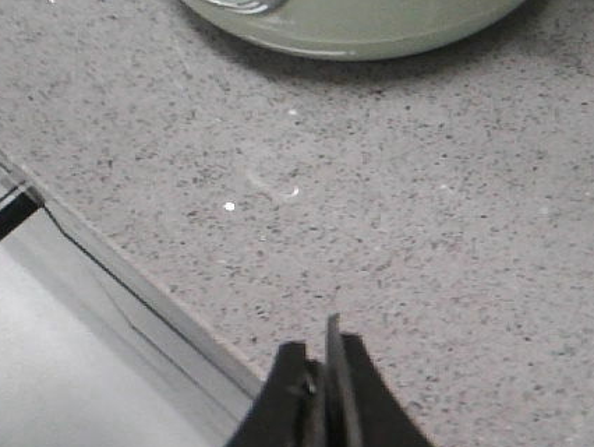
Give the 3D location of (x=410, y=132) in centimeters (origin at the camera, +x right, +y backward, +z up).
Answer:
(5.7, -34.2, 4.6)

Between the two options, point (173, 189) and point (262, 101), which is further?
point (262, 101)

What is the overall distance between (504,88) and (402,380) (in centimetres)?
16.4

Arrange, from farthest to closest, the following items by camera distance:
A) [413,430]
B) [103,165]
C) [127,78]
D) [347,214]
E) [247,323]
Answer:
[127,78]
[103,165]
[347,214]
[247,323]
[413,430]

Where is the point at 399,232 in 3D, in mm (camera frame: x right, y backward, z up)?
(47, -315, -4)

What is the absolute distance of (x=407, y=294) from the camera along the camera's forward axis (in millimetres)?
299

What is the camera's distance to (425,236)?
312 millimetres

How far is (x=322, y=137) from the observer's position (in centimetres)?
34.4

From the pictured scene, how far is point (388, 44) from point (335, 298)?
12.5cm

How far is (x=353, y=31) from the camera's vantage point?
319mm

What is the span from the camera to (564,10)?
1.236 feet

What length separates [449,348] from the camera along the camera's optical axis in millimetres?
286

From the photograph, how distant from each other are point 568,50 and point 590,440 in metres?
0.202

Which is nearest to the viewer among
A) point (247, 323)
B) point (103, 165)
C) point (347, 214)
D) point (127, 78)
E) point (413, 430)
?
point (413, 430)

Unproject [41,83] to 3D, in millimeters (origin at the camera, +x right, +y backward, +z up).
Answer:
(-137, -372, 75)

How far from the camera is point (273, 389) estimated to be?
0.095m

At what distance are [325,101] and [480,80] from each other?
82mm

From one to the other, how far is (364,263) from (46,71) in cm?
20.5

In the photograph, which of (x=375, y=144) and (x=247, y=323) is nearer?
(x=247, y=323)

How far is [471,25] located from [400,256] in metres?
0.121

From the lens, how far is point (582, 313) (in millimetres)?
290

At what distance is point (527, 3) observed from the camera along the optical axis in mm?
381

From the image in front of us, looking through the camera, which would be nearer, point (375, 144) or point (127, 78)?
point (375, 144)
